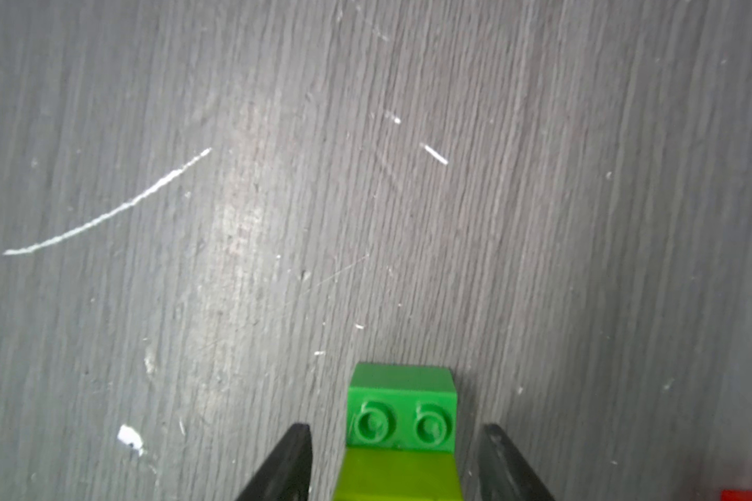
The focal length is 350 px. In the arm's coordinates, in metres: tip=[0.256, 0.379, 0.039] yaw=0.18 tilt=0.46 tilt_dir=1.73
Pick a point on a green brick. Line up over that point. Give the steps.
Green brick: at (401, 407)
Where the gripper would land: (407, 436)
Error right in the image ≈ -0.002 m
Error up in the image ≈ 0.006 m
Image right, in the arm's axes = (cos(yaw), sin(yaw)) = (cos(0.18), sin(0.18)) = (0.984, 0.179)
Image up, in the arm's axes = (-sin(yaw), cos(yaw)) = (-0.179, 0.984)
Move = error right × image right + error up × image up = -0.002 × (0.984, 0.179) + 0.006 × (-0.179, 0.984) = (-0.003, 0.006) m
New position = tip + move = (0.256, 0.379) + (-0.003, 0.006) = (0.253, 0.385) m
Distance to move = √((-0.003)² + 0.006²) = 0.007 m
Lined up before the move (within 0.02 m)? 0.007 < 0.02, so yes
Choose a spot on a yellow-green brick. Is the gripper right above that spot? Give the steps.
Yellow-green brick: at (397, 500)
Where the gripper would land: (407, 436)
Error right in the image ≈ -0.002 m
Error up in the image ≈ -0.007 m
Image right, in the arm's axes = (cos(yaw), sin(yaw)) = (cos(0.18), sin(0.18)) = (0.984, 0.179)
Image up, in the arm's axes = (-sin(yaw), cos(yaw)) = (-0.179, 0.984)
Move = error right × image right + error up × image up = -0.002 × (0.984, 0.179) + (-0.007) × (-0.179, 0.984) = (-0.001, -0.007) m
New position = tip + move = (0.256, 0.379) + (-0.001, -0.007) = (0.255, 0.372) m
Distance to move = √((-0.001)² + (-0.007)²) = 0.007 m
Lined up (within 0.02 m)? 0.007 < 0.02, so yes
